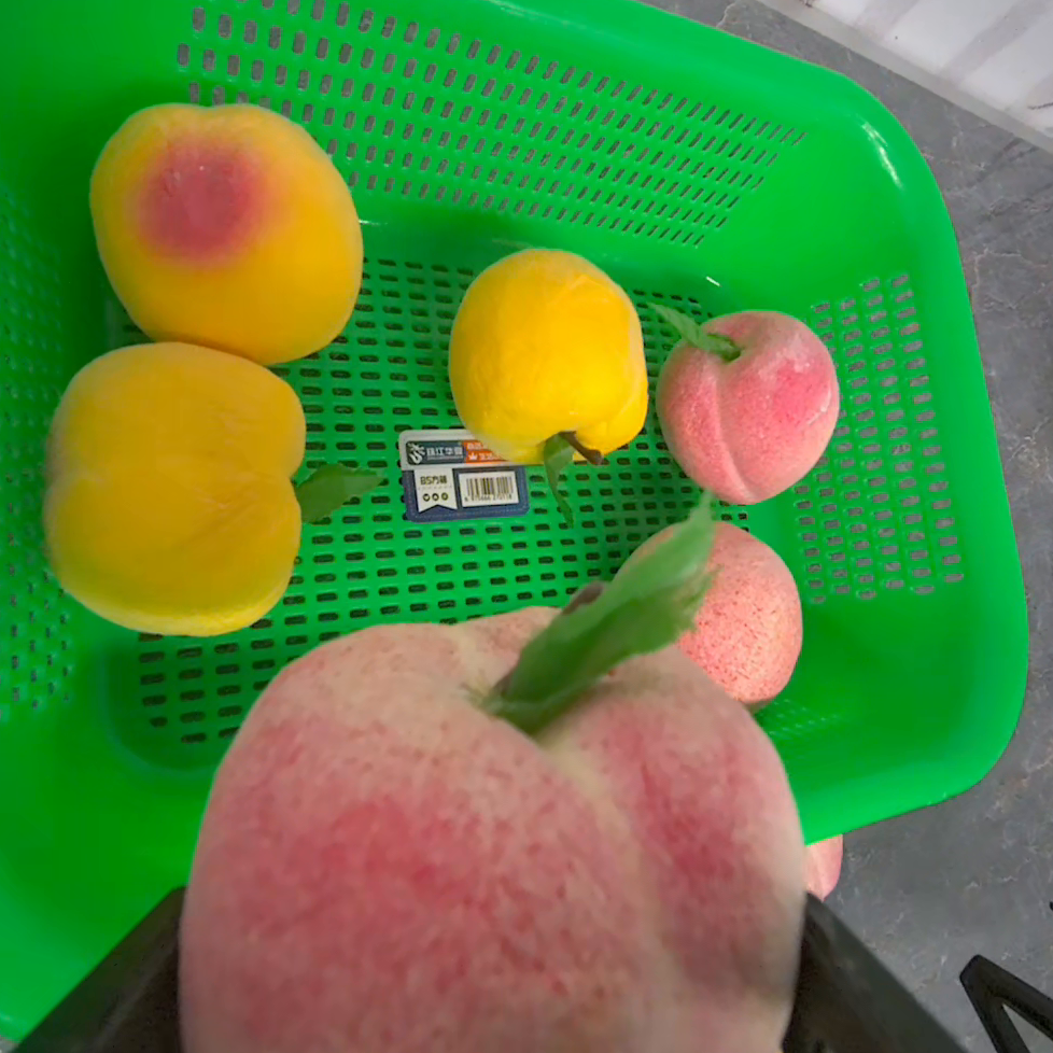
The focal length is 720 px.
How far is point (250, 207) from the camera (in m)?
0.20
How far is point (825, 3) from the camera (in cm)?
49.2
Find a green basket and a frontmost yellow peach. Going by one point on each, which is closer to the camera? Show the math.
Green basket: at (519, 109), depth ~ 26.2 cm
Frontmost yellow peach: at (225, 221), depth ~ 19.7 cm
Compare the depths: 19.7 < 26.2
Closer to the camera: frontmost yellow peach
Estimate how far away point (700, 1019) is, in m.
0.07
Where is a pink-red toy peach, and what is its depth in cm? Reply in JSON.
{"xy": [749, 382], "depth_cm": 29.3}
